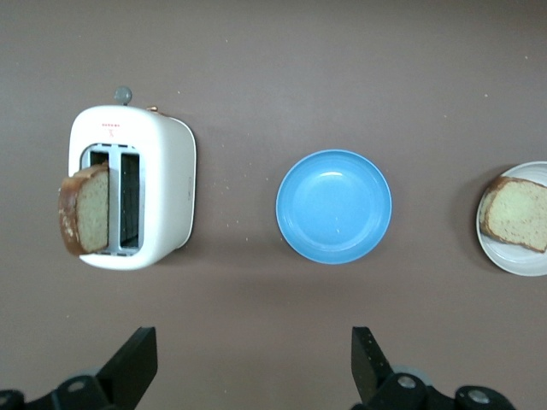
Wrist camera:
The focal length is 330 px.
- the surface at 173,178 z distance from camera: 478 mm
- the surface at 414,113 depth (from camera): 570 mm
- nearer to lens (the toaster at 163,189 / the surface at 291,139): the toaster at 163,189
